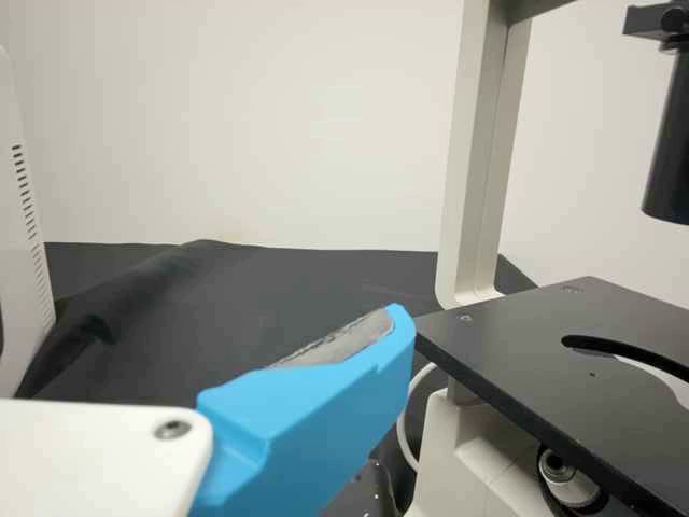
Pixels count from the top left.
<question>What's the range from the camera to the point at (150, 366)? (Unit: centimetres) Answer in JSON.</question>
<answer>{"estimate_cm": 59.3}</answer>
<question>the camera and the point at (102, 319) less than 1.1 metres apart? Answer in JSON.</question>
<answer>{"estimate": true}</answer>
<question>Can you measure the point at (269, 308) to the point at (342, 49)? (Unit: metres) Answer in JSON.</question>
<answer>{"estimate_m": 0.564}</answer>
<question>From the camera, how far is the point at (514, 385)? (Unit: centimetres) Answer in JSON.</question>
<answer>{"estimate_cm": 22.6}</answer>
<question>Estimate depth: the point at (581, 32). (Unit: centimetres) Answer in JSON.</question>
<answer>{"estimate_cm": 87.5}</answer>
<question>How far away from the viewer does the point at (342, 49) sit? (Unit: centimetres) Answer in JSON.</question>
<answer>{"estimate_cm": 97.3}</answer>
